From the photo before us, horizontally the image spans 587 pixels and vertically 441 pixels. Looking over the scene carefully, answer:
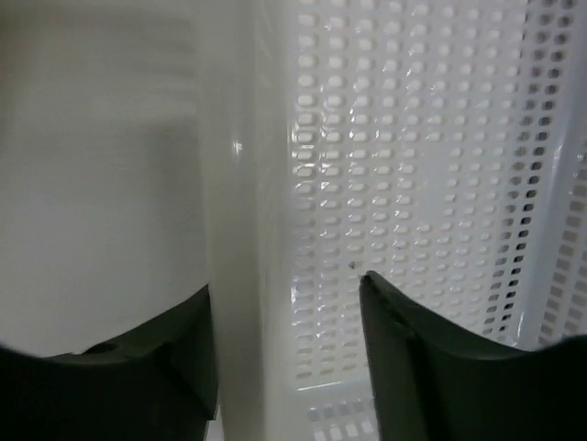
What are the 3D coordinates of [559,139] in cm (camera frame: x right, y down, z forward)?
(16.6, -5.3, 22.7)

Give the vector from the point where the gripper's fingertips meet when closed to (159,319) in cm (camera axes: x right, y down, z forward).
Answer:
(-3.5, 0.2, -5.3)

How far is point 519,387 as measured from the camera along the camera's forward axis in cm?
4.6

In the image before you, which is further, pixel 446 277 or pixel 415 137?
pixel 446 277

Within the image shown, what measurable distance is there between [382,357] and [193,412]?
0.182ft

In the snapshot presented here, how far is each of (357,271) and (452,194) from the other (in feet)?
0.244

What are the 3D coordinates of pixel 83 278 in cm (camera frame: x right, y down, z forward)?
(-11.3, 2.9, 18.8)

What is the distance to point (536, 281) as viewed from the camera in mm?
259

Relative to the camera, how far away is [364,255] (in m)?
0.216

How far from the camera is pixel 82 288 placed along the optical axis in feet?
0.620

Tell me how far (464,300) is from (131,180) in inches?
8.78

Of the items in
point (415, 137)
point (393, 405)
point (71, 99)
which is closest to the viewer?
point (393, 405)

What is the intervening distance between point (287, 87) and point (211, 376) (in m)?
0.131

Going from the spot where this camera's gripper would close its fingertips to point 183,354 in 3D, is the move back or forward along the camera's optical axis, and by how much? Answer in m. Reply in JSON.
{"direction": "back", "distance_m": 0.063}

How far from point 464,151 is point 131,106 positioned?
18.2 centimetres

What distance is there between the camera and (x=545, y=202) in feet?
0.786

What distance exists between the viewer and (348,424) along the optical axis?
0.753ft

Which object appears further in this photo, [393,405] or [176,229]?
[176,229]

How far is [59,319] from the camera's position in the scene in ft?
0.627

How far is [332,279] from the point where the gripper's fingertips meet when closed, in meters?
0.071

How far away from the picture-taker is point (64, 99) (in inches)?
6.37

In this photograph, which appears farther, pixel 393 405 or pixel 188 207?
pixel 188 207

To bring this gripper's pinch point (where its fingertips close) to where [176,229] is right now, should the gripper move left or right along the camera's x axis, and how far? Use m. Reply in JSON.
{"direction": "left", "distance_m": 0.062}

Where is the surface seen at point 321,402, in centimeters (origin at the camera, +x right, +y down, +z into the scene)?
(1.5, 11.6, 23.1)

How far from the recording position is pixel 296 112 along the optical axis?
0.179 meters

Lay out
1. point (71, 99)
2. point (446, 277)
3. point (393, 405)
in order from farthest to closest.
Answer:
point (446, 277), point (71, 99), point (393, 405)
